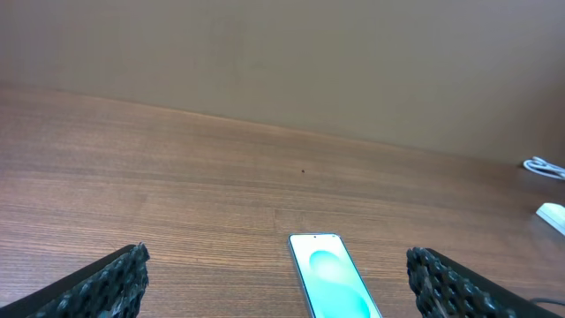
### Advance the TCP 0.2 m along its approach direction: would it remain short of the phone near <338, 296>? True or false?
False.

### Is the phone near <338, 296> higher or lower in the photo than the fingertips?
Lower.

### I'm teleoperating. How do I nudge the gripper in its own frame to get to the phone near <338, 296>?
56 mm right, then 176 mm down, then 125 mm forward.

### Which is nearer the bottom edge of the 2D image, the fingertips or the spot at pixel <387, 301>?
The spot at pixel <387, 301>.

